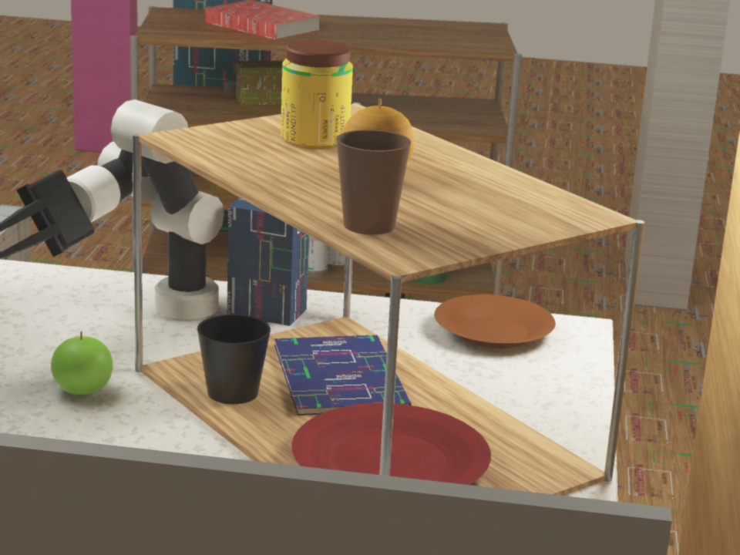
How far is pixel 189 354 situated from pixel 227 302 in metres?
0.147

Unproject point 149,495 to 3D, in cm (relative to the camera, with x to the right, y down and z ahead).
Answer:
(-17.1, 16.9, 116.5)

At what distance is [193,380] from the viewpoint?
1764 mm

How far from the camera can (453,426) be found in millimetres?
1655

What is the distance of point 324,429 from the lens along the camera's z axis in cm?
163.8

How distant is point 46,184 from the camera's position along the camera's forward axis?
1.775m

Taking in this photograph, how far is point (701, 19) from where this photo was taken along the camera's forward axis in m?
3.490

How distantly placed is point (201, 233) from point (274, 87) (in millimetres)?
1438

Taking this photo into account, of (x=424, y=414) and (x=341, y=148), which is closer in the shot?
(x=341, y=148)

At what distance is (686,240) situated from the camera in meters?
3.689

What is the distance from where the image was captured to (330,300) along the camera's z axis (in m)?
2.028

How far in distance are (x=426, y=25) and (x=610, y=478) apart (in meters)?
1.897

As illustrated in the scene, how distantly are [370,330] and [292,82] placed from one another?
41.7 cm

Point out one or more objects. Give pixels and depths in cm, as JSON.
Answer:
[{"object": "plate", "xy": [494, 320], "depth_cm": 198.1}]

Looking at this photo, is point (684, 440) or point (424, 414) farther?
point (684, 440)

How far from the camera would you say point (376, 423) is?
1.666m

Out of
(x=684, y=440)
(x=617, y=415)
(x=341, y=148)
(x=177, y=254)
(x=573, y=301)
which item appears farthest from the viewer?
(x=573, y=301)

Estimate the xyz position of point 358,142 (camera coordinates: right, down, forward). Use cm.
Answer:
(-1.1, -13.0, 144.3)
